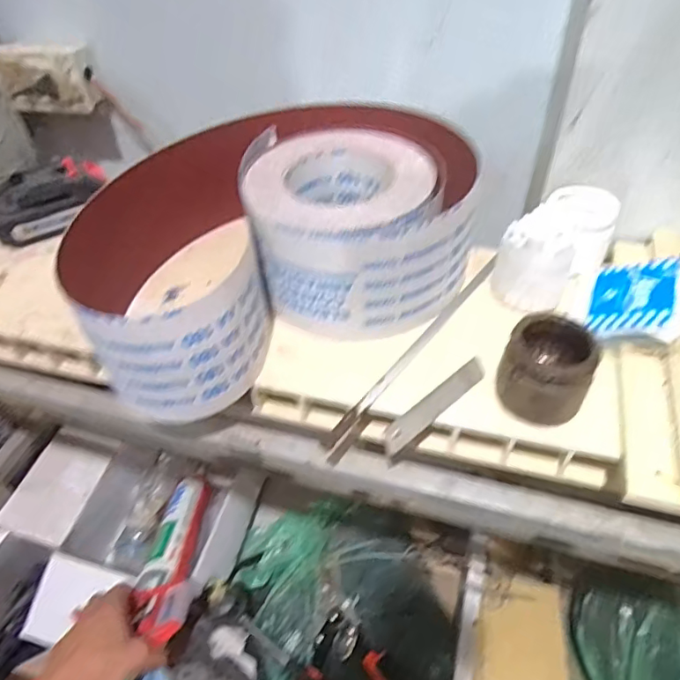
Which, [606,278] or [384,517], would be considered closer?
[606,278]

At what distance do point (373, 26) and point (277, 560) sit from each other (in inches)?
26.79

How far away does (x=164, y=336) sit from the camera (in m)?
0.317

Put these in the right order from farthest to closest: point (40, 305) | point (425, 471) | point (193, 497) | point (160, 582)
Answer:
point (193, 497)
point (160, 582)
point (40, 305)
point (425, 471)

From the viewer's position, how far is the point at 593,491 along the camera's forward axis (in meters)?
0.366

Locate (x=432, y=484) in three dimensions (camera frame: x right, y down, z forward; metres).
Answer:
(0.065, 0.102, 0.377)

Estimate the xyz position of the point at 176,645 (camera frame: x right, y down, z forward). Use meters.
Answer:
(-0.203, 0.378, 0.666)

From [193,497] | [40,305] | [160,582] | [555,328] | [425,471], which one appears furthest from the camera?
[193,497]

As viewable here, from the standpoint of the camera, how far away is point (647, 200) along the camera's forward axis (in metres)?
0.450

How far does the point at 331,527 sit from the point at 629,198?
0.563 m

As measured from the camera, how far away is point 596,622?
2.101ft

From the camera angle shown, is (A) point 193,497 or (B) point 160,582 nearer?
(B) point 160,582

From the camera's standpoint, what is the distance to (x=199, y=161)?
17.70 inches

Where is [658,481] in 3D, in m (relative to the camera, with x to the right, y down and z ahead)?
(0.187, 0.083, 0.315)

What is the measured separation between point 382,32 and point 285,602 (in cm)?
68.2

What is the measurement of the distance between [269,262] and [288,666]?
0.519 metres

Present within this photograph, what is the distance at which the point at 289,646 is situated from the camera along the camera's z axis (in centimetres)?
66.7

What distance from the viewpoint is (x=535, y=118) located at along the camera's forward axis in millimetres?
518

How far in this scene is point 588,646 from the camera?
2.122ft

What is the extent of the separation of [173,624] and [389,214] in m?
0.470

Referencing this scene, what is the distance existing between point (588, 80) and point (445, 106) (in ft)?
0.558

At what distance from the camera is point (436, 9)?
0.504 metres
